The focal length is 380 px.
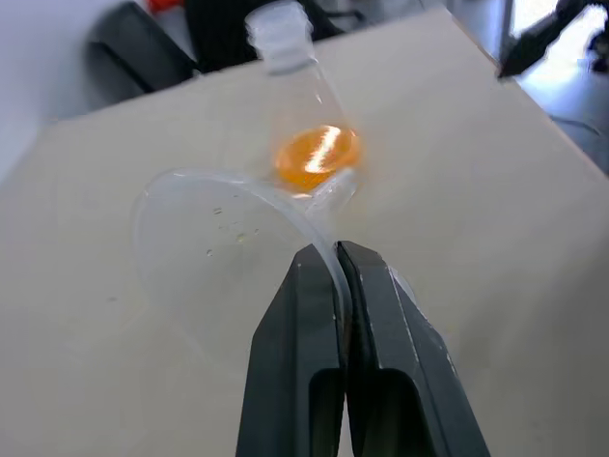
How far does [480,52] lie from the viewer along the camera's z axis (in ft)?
1.710

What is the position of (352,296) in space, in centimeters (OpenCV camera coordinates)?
(0.9, 1.3, 7.2)

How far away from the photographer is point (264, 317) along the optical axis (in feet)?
0.218

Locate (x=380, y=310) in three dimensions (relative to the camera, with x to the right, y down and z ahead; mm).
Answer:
(13, 14, 66)

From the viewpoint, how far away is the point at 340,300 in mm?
72

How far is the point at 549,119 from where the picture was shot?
0.388 metres

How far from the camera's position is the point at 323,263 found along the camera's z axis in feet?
0.248

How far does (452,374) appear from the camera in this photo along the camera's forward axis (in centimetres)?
5.9

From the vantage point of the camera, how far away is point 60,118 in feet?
2.631

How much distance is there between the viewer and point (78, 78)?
0.847 m
